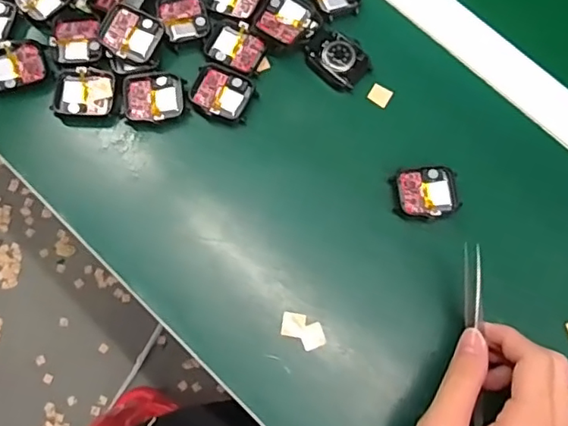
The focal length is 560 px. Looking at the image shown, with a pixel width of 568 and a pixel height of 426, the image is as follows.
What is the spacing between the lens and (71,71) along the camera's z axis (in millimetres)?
413

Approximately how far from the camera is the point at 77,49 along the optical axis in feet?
1.374

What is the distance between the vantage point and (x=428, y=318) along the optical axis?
0.390 metres

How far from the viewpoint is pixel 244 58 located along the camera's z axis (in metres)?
0.422

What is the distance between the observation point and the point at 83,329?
107.3 centimetres

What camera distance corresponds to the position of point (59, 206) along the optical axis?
1.313ft

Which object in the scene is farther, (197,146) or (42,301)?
(42,301)

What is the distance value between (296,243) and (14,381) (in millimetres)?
858

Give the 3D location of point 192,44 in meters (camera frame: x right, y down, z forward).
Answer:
(-0.069, -0.127, 0.424)

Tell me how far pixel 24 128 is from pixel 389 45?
0.921 feet

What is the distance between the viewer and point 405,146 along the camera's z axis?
0.420 meters

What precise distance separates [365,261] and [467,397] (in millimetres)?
118

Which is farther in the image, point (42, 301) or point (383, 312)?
point (42, 301)

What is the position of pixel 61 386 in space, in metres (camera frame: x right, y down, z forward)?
(-0.414, 0.324, 1.046)

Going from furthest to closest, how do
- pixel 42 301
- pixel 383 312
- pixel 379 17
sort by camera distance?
pixel 42 301 > pixel 379 17 > pixel 383 312

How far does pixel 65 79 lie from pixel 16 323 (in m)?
0.812

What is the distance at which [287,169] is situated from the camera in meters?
0.420

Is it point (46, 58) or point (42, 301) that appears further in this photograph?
point (42, 301)

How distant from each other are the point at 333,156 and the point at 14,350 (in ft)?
2.937

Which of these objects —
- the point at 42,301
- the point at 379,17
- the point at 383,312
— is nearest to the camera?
the point at 383,312

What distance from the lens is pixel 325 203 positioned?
0.417m

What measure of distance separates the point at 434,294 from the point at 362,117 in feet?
0.461

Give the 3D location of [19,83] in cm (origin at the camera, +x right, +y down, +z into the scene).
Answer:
(-19.3, -9.4, 41.0)
